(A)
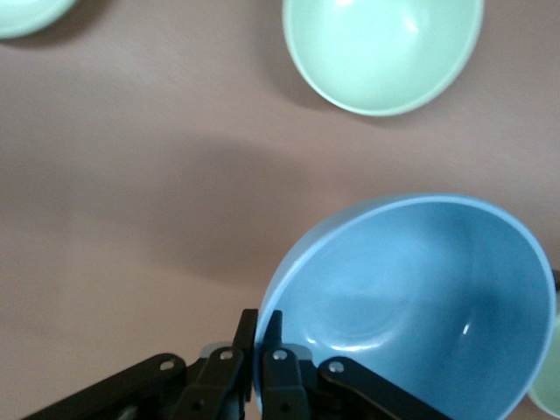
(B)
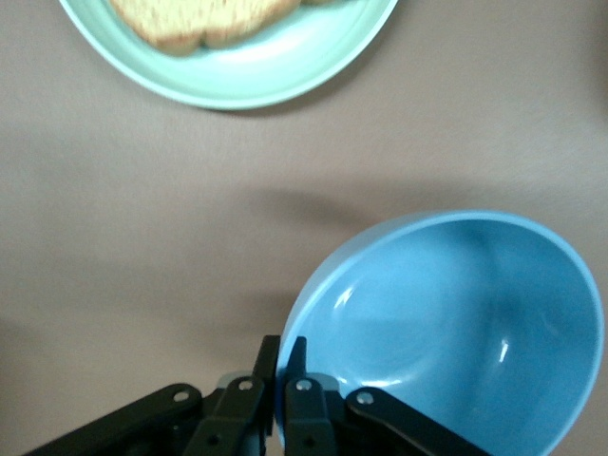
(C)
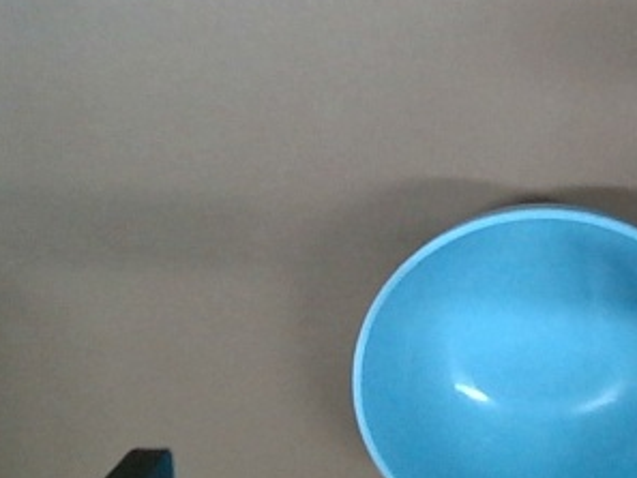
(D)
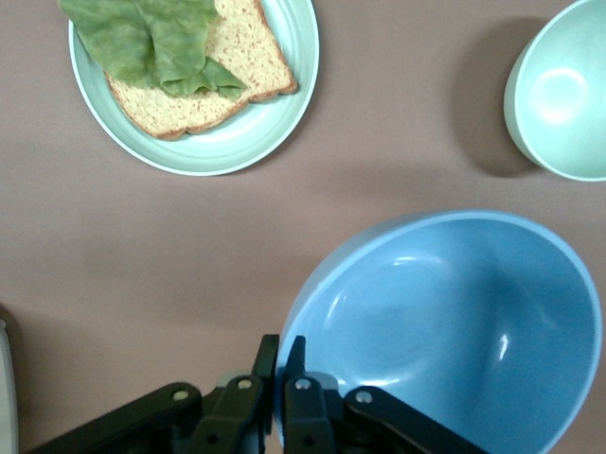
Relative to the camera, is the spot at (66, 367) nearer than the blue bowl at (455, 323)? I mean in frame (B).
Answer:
nope
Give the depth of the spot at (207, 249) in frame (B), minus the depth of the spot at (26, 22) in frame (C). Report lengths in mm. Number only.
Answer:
-95
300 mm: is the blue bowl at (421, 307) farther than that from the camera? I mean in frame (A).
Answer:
nope
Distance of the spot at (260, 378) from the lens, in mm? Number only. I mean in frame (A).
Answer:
125
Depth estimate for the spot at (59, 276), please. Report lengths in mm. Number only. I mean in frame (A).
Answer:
349
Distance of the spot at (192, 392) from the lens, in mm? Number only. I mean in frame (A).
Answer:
91
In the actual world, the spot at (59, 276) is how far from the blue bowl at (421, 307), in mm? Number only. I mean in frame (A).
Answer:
348
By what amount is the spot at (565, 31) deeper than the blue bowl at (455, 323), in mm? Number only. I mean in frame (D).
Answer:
96
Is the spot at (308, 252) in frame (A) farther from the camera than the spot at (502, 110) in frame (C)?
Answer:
nope
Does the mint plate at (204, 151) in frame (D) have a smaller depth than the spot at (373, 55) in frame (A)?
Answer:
nope
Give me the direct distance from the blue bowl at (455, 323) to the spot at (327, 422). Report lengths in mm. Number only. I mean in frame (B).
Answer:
116
